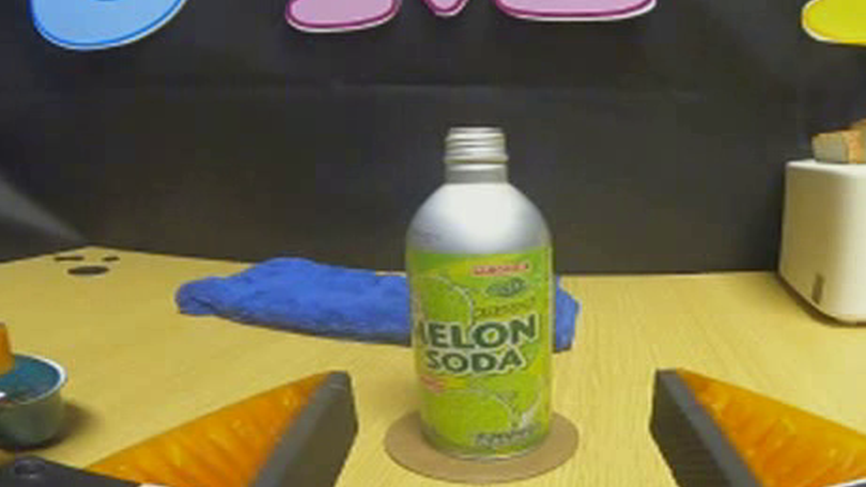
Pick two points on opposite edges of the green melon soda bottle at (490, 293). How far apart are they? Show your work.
Real span: about 6.6 cm
Edges: (410, 300), (556, 289)
Apparent span = sqrt((556 - 410)^2 + (300 - 289)^2) = 146 px
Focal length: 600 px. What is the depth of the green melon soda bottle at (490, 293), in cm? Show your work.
Depth = focal length * real span / apparent span = 600 * 6.6 / 146 = 27.1 cm
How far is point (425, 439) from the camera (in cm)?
28.8
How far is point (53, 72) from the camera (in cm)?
57.8
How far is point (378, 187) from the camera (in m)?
0.617
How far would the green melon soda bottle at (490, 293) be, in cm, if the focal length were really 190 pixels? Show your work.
Depth = focal length * real span / apparent span = 190 * 6.6 / 146 = 8.6 cm
